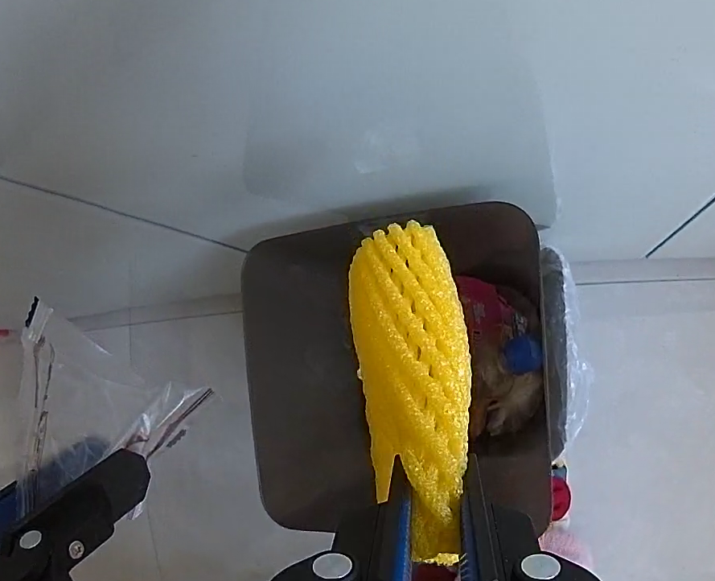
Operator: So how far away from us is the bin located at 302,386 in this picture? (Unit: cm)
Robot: ~36.2 centimetres
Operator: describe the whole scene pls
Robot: The view looks down at a dark, rounded-corner bin standing on a pale tiled floor against a light wall. A gripper holds yellow foam mesh over it, and there is some rubbish inside, including something blue. At the left, another black gripper-like part is by a clear plastic bag.
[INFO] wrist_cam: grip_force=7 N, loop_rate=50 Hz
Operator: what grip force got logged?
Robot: 7 N
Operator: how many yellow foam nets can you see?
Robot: Just one
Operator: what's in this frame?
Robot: A black gripper is holding a piece of yellow foam netting above a dark bin with some rubbish in it.
